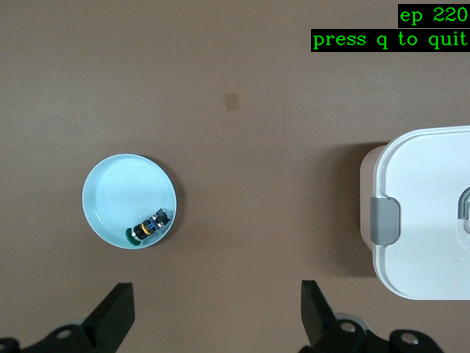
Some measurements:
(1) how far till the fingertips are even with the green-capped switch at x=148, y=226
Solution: Around 35.5 cm to go.
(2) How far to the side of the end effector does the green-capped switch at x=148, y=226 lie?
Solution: About 15.3 cm left.
